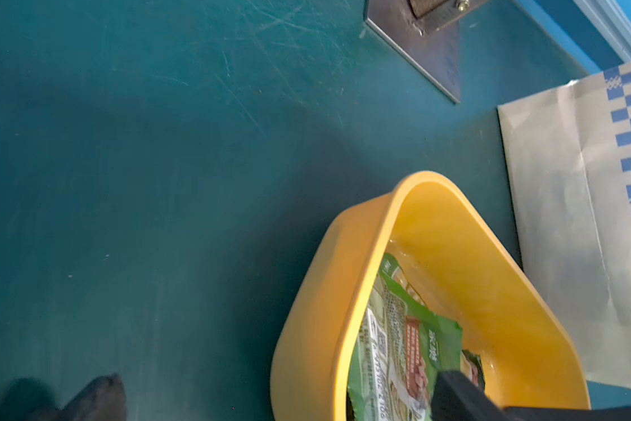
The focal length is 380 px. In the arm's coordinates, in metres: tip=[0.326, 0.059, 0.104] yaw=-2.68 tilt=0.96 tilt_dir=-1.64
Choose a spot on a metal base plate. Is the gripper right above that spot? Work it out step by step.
Metal base plate: pixel (433, 52)
Spot straight below the gripper: (160, 338)
Gap right in the image ≈ 0.233 m
Gap up in the image ≈ 0.215 m
Image right, in the arm's axes = (cos(yaw), sin(yaw)) = (cos(-2.68), sin(-2.68)) = (-0.895, -0.445)
Image up, in the arm's axes = (-sin(yaw), cos(yaw)) = (0.445, -0.895)
Move = gap right · image right + gap up · image up = 0.233 · (-0.895, -0.445) + 0.215 · (0.445, -0.895) = (-0.113, -0.296) m
Goal = tip + move = (0.326, 0.059) + (-0.113, -0.296) = (0.213, -0.237) m
Distance to move = √((-0.113)² + (-0.296)²) = 0.317 m
Lined up (within 0.02 m)? 0.317 ≥ 0.02, so no
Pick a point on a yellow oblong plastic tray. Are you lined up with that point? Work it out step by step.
Yellow oblong plastic tray: pixel (422, 223)
Spot straight below the gripper: (160, 338)
Gap right in the image ≈ 0.161 m
Gap up in the image ≈ 0.057 m
Image right, in the arm's axes = (cos(yaw), sin(yaw)) = (cos(-2.68), sin(-2.68)) = (-0.895, -0.445)
Image up, in the arm's axes = (-sin(yaw), cos(yaw)) = (0.445, -0.895)
Move = gap right · image right + gap up · image up = 0.161 · (-0.895, -0.445) + 0.057 · (0.445, -0.895) = (-0.119, -0.123) m
Goal = tip + move = (0.326, 0.059) + (-0.119, -0.123) = (0.207, -0.064) m
Distance to move = √((-0.119)² + (-0.123)²) = 0.171 m
Lined up (within 0.02 m)? 0.171 ≥ 0.02, so no
